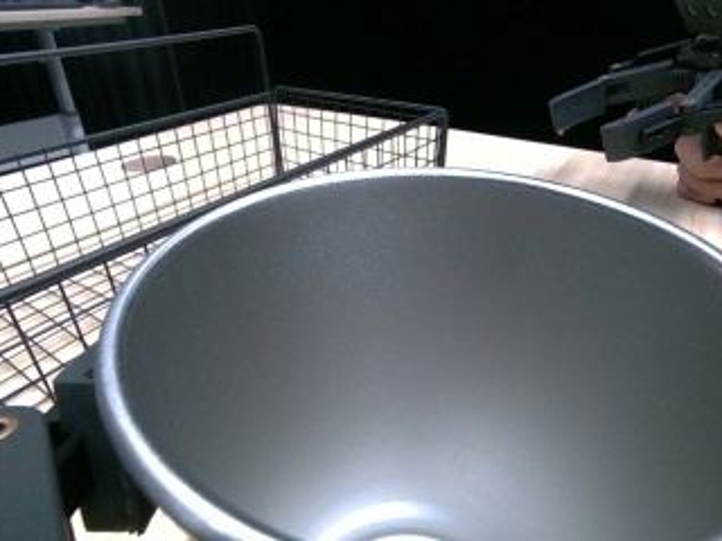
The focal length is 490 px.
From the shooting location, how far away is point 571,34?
1.128 m

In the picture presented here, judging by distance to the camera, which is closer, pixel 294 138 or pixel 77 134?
pixel 294 138

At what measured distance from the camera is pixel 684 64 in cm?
31.3

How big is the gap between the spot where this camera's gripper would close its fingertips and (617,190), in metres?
0.340

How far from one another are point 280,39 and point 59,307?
1541 millimetres

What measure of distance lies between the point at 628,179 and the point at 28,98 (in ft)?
7.050

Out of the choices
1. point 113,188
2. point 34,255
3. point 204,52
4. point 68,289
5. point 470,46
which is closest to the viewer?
point 68,289

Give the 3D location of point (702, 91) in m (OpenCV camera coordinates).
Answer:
(0.194, -0.102, 0.271)

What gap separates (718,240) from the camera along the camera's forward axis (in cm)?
30.8

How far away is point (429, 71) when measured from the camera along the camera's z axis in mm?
1367

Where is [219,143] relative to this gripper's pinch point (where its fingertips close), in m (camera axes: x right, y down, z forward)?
(-0.163, -0.142, 0.409)

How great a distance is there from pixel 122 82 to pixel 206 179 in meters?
2.154

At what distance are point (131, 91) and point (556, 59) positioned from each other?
6.223 ft

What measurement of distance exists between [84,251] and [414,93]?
1.251 m

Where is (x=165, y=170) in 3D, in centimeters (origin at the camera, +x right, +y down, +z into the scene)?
(-17.7, -9.1, 44.7)

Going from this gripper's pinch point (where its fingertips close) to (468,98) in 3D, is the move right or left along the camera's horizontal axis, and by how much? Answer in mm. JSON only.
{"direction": "right", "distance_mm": 280}

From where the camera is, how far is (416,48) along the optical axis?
1.367 meters

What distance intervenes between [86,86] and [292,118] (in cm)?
193.8

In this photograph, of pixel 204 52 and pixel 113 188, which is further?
pixel 204 52

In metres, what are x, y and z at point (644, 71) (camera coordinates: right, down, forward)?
(0.198, -0.139, 0.334)

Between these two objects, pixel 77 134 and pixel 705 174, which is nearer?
pixel 705 174

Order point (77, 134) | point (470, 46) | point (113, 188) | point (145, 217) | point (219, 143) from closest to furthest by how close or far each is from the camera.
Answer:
point (145, 217)
point (113, 188)
point (219, 143)
point (470, 46)
point (77, 134)

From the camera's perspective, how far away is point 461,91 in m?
1.329

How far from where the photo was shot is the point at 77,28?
185.6 centimetres

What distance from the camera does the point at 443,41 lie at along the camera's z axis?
1.315 meters

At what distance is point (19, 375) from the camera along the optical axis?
0.708ft
